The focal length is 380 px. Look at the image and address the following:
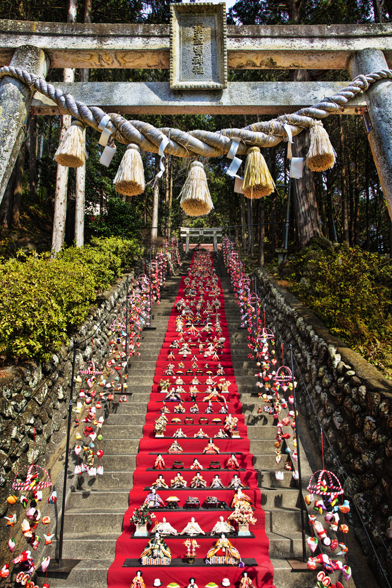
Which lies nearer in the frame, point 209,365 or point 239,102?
point 239,102

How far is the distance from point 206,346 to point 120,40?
5.84 metres

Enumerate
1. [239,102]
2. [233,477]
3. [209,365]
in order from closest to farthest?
[239,102]
[233,477]
[209,365]

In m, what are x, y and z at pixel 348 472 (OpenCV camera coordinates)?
(1.76, 2.06, 4.33)

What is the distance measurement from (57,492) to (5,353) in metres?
1.75

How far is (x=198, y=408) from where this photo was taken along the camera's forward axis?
6008 mm

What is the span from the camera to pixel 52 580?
12.0ft

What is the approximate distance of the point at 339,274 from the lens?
232 inches

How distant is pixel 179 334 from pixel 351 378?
4.35m

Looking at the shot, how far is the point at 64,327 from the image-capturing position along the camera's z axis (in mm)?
5272

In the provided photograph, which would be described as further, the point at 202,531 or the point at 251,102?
the point at 202,531

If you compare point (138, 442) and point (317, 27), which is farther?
point (138, 442)

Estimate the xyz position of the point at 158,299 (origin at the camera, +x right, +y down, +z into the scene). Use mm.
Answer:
(-1020, 152, 10234)

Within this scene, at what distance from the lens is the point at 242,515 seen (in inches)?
158

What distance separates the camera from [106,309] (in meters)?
7.48

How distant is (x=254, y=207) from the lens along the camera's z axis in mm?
19940

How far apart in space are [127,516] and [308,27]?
5.11 meters

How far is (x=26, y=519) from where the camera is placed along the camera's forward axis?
347cm

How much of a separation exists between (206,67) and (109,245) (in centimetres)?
628

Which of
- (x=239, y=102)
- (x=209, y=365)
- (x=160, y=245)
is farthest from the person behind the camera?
(x=160, y=245)

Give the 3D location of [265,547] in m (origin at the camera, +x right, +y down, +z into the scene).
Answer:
(0.73, 2.65, 3.94)

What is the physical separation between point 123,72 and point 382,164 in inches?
449

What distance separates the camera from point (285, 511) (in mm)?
4349
